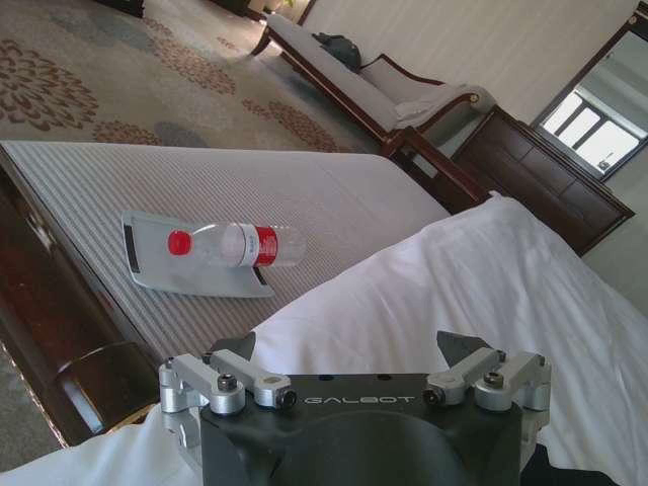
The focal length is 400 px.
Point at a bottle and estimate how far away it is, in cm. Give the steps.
Location: (221, 243)
Edge pixels: (236, 224), (236, 265)
Span in pixels = 265 − 224 = 41 px
True span ≈ 5.8 cm
Distance from the camera = focal length × true span / span in pixels = 400 × 5.8 / 41 = 56.6 cm
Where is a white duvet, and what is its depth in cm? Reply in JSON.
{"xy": [487, 273], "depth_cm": 68.4}
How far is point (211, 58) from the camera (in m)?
2.75
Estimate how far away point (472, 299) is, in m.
0.55
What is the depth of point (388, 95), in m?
3.56
